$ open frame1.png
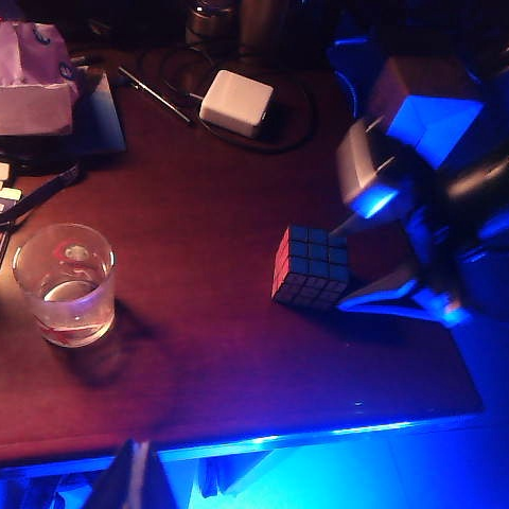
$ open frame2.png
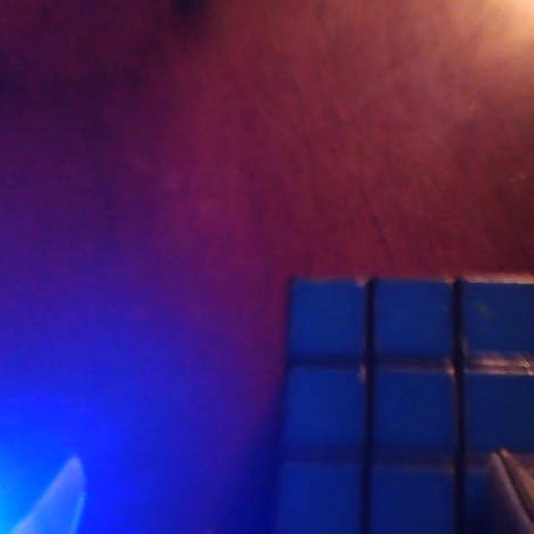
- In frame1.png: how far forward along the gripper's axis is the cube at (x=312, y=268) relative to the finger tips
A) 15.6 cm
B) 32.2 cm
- B
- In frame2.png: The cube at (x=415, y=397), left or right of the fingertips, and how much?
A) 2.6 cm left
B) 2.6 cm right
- B
